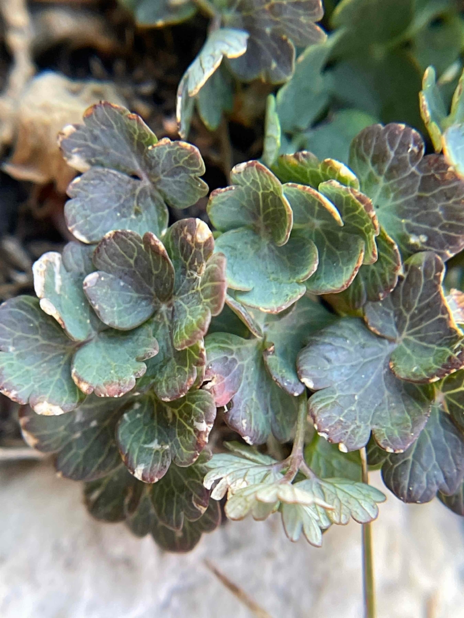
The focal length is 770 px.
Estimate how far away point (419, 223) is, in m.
0.145
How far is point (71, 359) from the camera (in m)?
0.142
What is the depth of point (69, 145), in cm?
14.7
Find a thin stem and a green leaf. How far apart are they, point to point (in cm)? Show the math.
Thin stem: pixel (297, 441), depth ≈ 14.1 cm
Green leaf: pixel (260, 239), depth ≈ 14.4 cm
Gap across the image ≈ 3.8 cm
Depth gap = 14.4 - 14.1 = 0.3 cm
Straight-line distance = sqrt(gap across the image^2 + depth gap^2) = sqrt(3.8^2 + 0.3^2) = 3.8 cm
